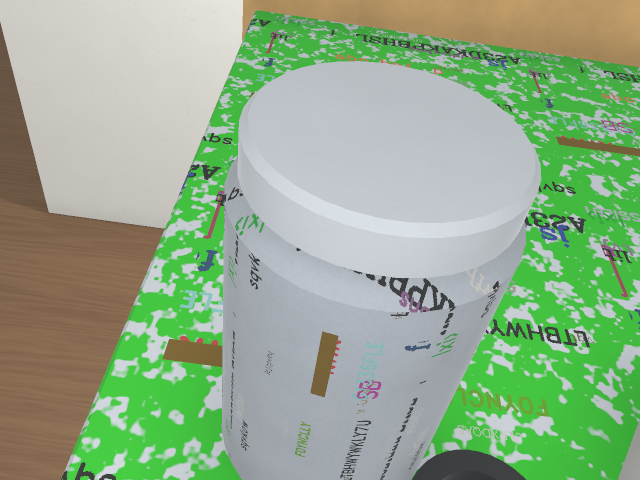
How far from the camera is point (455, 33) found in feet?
1.65

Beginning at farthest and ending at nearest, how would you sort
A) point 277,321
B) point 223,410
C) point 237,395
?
point 223,410
point 237,395
point 277,321

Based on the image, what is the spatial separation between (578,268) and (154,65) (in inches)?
44.43

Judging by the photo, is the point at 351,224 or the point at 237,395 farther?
the point at 237,395

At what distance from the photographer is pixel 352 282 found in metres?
0.12

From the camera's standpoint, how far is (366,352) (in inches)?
5.06

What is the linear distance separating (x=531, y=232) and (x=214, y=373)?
0.19 metres

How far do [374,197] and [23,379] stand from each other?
127.8cm

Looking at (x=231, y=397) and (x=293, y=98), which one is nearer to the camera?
(x=293, y=98)

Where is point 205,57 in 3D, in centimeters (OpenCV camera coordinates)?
(-24.0, -38.3, 122.6)

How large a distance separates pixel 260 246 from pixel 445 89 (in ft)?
0.21

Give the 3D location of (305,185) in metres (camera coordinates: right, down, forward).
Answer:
(-0.003, -0.011, 0.114)

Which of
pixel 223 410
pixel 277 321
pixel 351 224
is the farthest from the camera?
pixel 223 410

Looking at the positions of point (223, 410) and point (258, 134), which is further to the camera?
point (223, 410)

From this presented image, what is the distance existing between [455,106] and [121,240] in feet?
4.85

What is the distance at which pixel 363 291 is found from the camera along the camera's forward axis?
0.12 meters

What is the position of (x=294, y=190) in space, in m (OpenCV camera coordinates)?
(-0.005, -0.010, 0.113)

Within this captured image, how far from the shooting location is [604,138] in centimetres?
41.1

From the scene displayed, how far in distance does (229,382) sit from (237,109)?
245mm

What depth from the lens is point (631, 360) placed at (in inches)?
10.40

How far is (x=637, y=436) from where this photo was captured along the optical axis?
0.750 ft

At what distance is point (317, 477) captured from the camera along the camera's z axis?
170 millimetres

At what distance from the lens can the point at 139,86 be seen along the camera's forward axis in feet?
4.21
